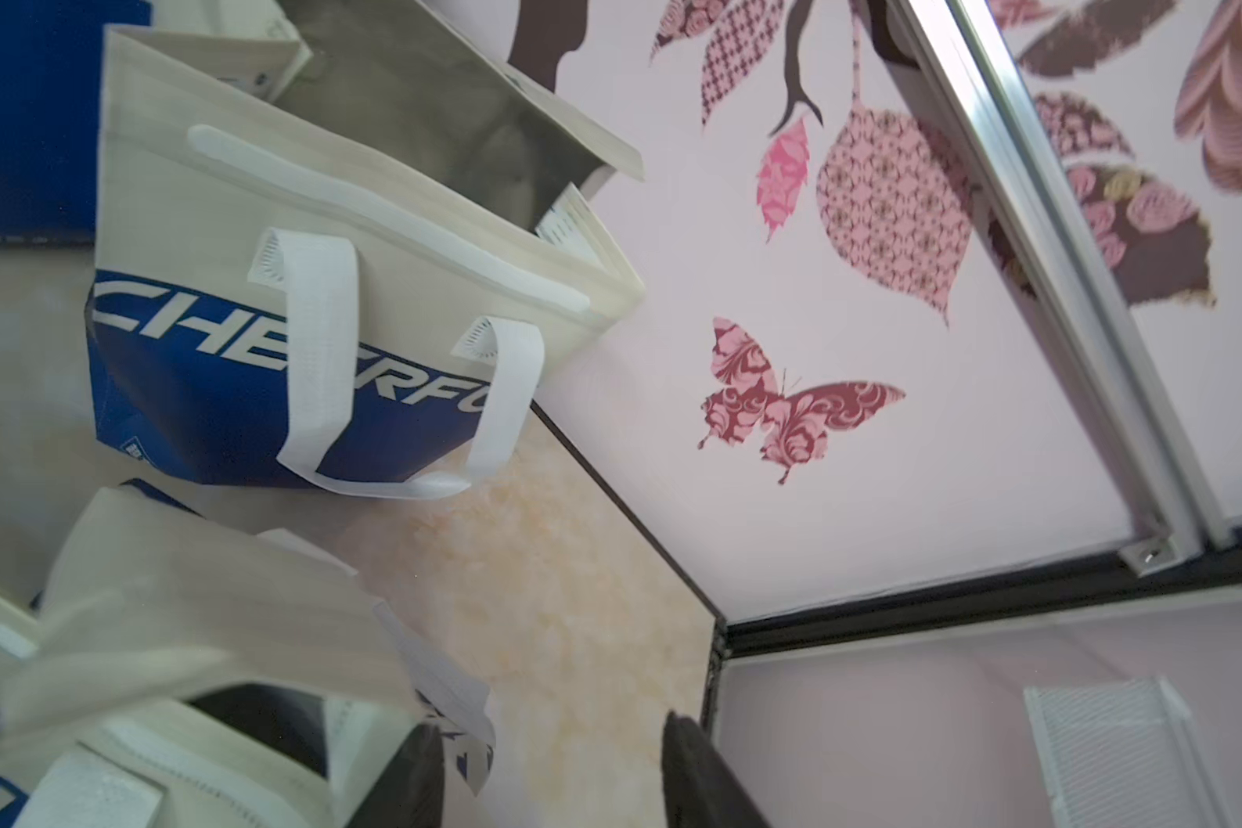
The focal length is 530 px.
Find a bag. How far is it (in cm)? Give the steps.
Pixel: (318, 301)
Opposite edges: (99, 229), (628, 263)
Size in pixels = sqrt((628 - 99)**2 + (263 - 229)**2) = 530 px
Physical size ~ 19.8 cm
Depth = focal length * physical size / size in pixels = 530 * 19.8 / 530 = 19.8 cm
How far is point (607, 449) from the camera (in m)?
0.63
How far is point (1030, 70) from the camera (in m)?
0.33
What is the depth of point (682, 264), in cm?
47.5
